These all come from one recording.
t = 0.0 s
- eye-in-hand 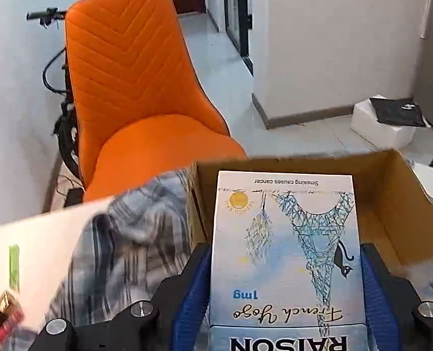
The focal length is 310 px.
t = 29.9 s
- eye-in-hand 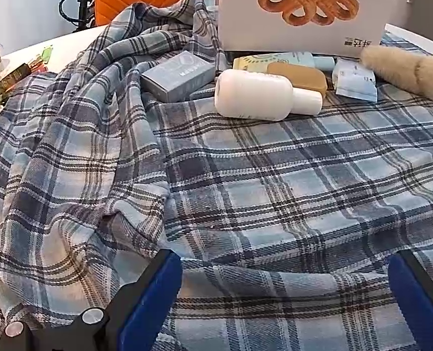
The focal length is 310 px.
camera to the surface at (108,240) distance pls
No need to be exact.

Roughly 0.19 m

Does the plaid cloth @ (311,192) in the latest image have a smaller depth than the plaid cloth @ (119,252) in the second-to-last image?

Yes

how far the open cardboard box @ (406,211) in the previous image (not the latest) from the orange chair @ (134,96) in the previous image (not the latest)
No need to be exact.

Roughly 0.90 m

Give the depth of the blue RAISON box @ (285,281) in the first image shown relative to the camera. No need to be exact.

Roughly 0.10 m

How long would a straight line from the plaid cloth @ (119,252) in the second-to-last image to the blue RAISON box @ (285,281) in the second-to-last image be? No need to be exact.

Roughly 0.28 m

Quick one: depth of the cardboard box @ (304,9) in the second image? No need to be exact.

Roughly 0.30 m

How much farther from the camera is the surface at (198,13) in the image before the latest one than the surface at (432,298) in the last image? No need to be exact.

3.52 m

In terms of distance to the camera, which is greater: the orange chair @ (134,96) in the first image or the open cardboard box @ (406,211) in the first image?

The orange chair

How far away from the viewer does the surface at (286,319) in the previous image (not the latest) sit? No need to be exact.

Roughly 0.09 m

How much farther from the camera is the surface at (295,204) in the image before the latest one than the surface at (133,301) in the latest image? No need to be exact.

0.03 m

